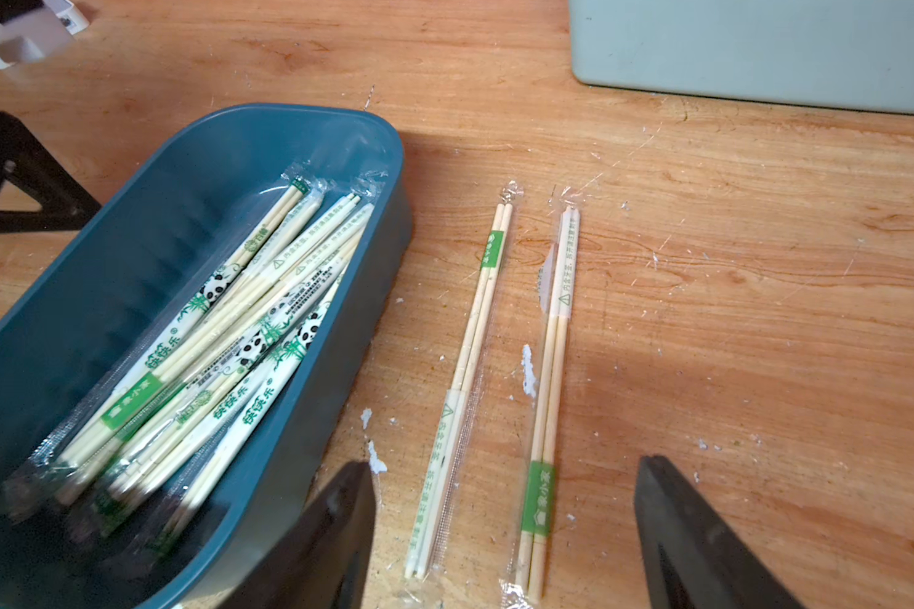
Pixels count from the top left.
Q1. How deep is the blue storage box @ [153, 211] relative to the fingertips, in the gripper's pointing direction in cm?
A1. About 17.8 centimetres.

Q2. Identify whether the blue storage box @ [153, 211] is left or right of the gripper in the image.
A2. Left.

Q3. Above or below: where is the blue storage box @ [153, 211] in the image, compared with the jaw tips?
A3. Above.

